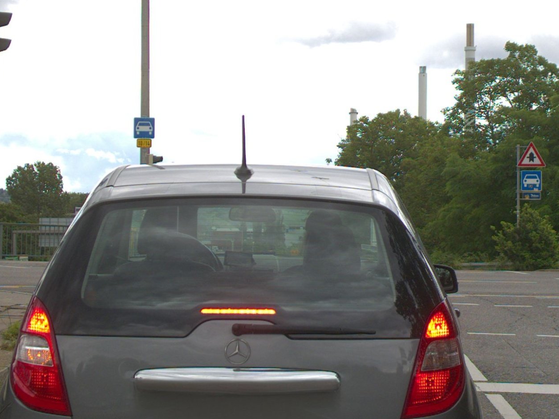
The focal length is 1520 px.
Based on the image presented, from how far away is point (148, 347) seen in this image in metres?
5.17

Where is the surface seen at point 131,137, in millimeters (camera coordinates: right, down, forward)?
(-4205, -2041, 43619)

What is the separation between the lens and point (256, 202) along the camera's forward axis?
5.23m

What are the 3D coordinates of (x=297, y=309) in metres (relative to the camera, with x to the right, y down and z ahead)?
(0.06, 0.34, 5.15)

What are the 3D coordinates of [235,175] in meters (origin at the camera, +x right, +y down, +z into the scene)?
(-0.16, -0.13, 5.71)

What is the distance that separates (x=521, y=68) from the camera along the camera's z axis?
7289cm

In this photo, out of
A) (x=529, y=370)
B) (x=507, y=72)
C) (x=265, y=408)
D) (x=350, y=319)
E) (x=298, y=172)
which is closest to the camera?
(x=265, y=408)

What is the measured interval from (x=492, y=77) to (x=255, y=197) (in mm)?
68849

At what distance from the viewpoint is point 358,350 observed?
521cm

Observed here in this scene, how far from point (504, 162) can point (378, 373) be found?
185 feet

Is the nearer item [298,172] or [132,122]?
[298,172]

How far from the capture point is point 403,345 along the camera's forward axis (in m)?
5.21

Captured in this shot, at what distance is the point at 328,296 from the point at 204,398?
677 mm

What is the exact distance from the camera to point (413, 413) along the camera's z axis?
202 inches

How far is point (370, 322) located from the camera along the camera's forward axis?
5.24 m

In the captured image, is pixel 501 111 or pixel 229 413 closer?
pixel 229 413

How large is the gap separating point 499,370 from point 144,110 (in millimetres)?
31653

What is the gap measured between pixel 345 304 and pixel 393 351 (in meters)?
0.27

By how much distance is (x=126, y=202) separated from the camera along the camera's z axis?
5.39 meters

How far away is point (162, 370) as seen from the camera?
5.10 meters

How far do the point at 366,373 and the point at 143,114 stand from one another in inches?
1526

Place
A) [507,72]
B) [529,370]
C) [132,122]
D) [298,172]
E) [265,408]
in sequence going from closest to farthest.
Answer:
[265,408], [298,172], [529,370], [132,122], [507,72]

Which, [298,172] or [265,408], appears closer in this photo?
[265,408]
